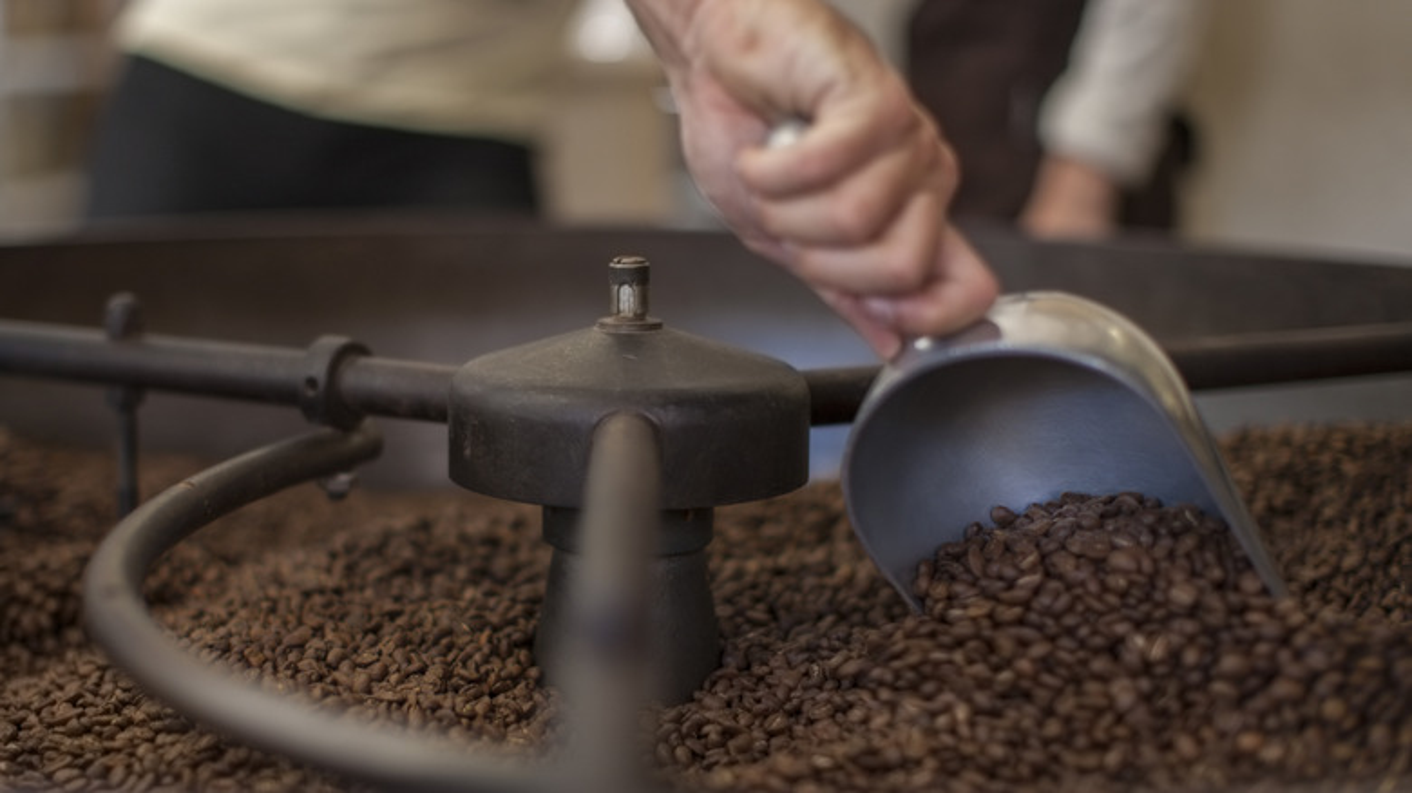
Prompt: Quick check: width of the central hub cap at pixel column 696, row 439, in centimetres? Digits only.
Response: 13.1

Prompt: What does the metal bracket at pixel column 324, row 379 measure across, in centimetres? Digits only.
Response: 3.0

